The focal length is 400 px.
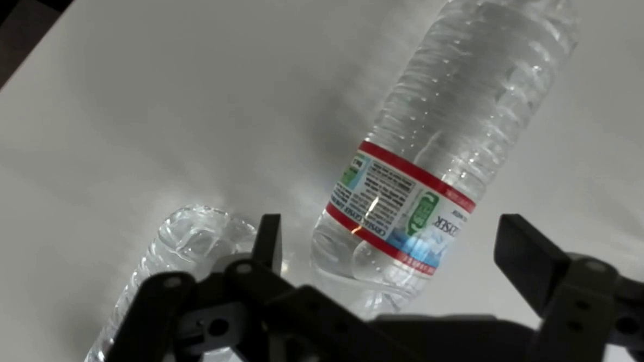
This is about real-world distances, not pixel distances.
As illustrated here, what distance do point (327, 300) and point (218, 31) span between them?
0.193 metres

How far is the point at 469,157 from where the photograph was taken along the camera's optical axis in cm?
18.2

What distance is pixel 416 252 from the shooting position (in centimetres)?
18.2

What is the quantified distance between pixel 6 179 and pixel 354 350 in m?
0.260

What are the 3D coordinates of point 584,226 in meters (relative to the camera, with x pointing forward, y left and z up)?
(0.247, -0.161, -0.028)

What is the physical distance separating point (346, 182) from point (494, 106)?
7.6 cm

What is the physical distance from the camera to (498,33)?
0.599 ft

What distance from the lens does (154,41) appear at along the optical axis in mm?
235

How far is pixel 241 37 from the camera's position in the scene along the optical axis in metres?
0.235

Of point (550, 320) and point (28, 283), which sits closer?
point (550, 320)

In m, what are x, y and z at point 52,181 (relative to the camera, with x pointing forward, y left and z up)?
(0.241, 0.164, 0.000)

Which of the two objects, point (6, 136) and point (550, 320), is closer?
point (550, 320)

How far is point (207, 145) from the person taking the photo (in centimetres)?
24.1

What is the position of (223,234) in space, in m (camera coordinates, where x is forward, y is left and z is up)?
(0.195, 0.048, -0.026)

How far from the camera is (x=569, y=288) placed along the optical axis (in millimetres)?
99

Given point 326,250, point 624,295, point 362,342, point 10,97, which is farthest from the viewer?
point 10,97

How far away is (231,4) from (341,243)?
0.503ft

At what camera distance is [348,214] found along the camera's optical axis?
0.188 m

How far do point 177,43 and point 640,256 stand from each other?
0.309 meters

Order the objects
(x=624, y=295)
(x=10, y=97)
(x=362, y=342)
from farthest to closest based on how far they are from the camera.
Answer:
(x=10, y=97), (x=624, y=295), (x=362, y=342)

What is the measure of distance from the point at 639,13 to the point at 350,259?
0.224 meters

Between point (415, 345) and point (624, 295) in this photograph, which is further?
point (624, 295)

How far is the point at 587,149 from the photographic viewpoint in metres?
0.243
